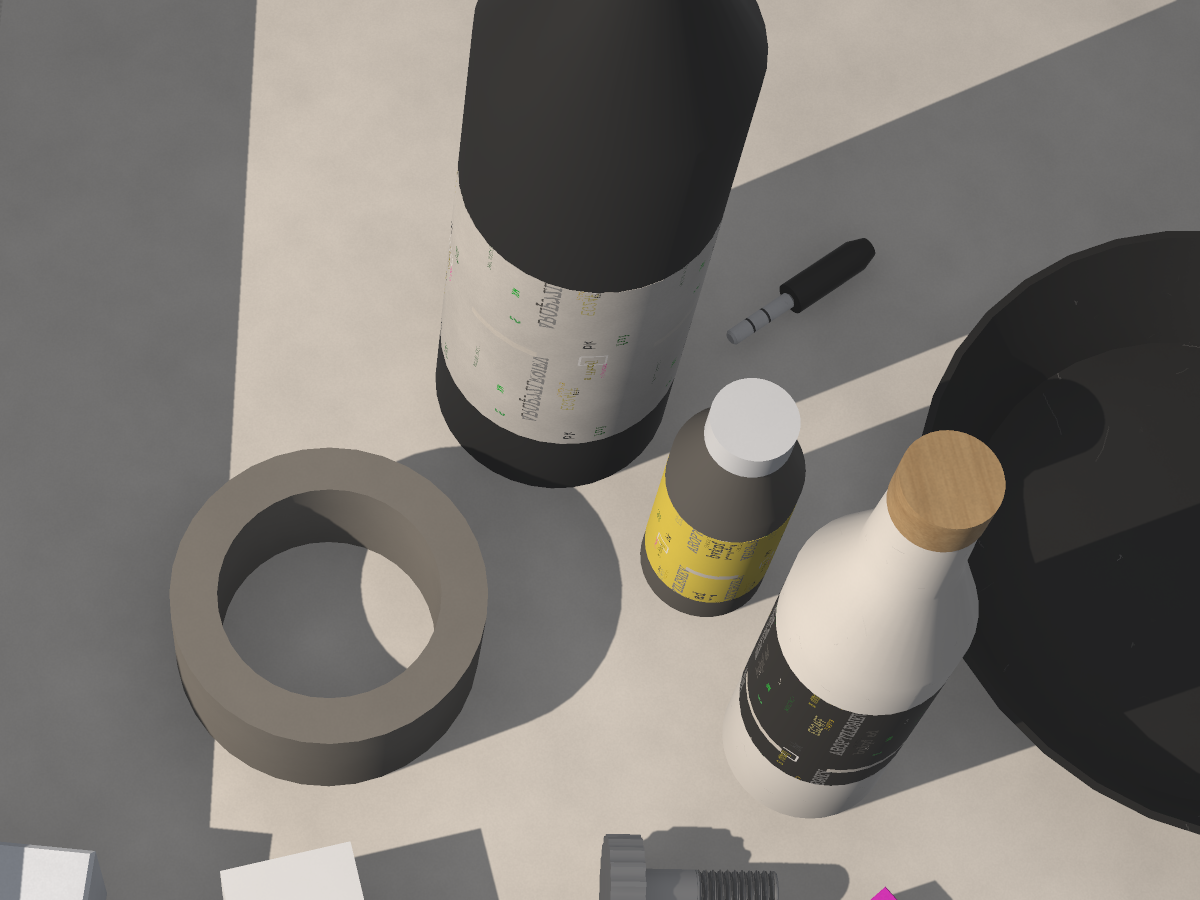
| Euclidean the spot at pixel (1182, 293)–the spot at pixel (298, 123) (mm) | 349 |
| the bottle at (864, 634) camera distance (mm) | 769 |
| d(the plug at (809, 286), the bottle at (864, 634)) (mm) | 245 |
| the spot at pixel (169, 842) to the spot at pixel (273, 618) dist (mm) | 89 |
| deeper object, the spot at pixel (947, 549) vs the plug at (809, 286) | plug at (809, 286) |
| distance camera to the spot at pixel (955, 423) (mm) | 947 |
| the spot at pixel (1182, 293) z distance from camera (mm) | 987 |
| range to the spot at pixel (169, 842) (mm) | 882 |
